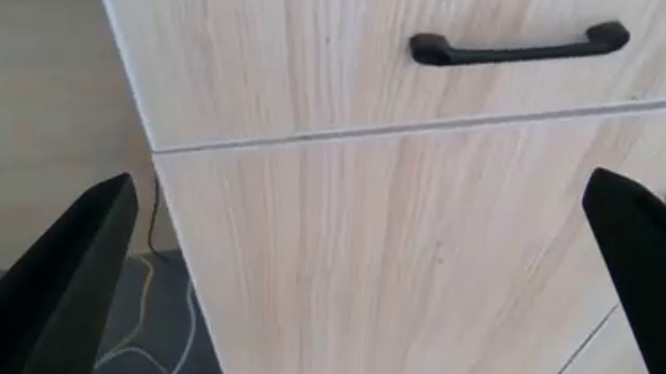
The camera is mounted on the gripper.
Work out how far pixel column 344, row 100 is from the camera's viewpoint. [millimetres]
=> Close to 334 millimetres.
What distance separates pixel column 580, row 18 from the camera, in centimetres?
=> I'd estimate 32.5 centimetres.
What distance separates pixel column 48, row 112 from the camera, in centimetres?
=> Pixel column 48, row 112 sits about 97.4 centimetres away.
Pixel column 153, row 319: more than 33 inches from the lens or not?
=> yes
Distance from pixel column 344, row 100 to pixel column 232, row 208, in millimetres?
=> It comes to 116 millimetres.
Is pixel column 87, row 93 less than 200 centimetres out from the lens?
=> yes
